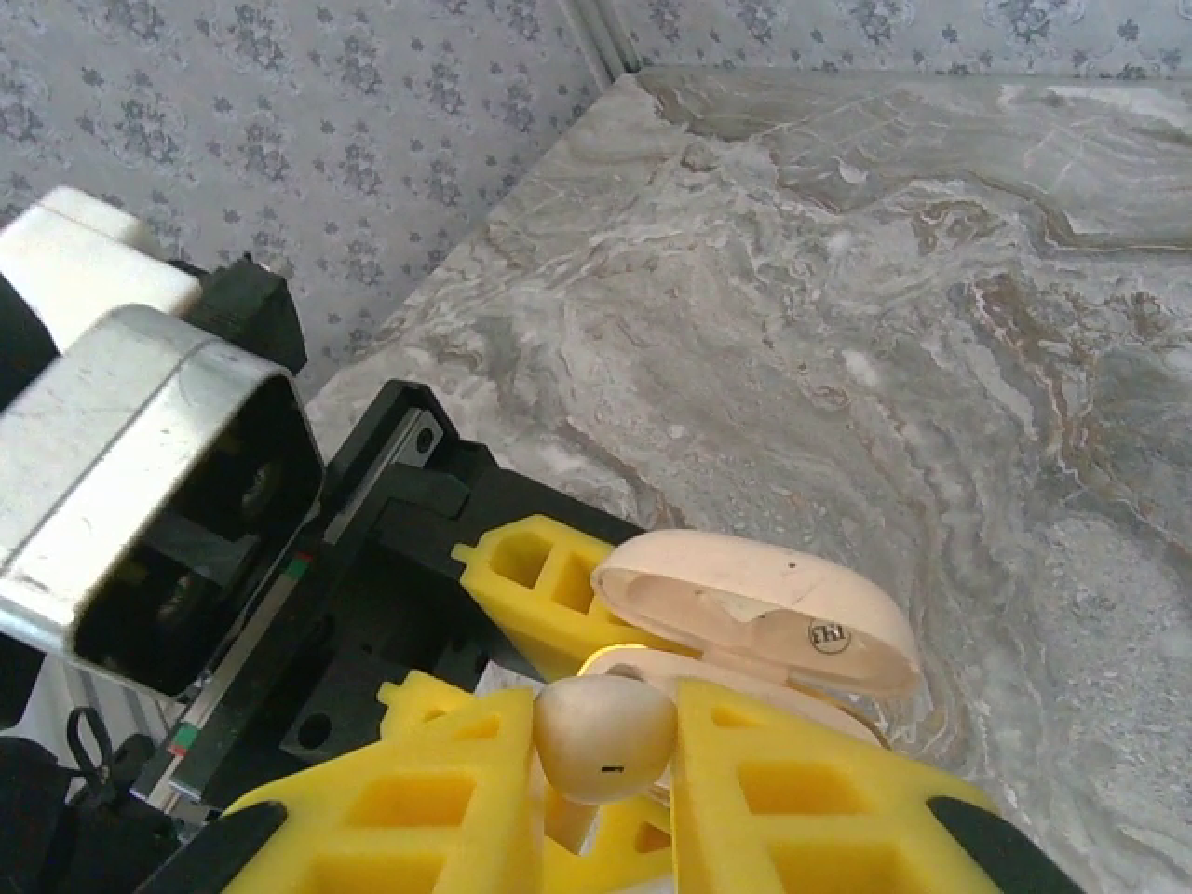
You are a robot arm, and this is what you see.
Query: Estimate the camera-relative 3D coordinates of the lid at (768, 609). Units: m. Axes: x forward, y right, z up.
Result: [0.109, 0.025, -0.024]
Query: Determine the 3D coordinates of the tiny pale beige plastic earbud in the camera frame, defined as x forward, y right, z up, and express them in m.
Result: [0.083, 0.001, -0.032]
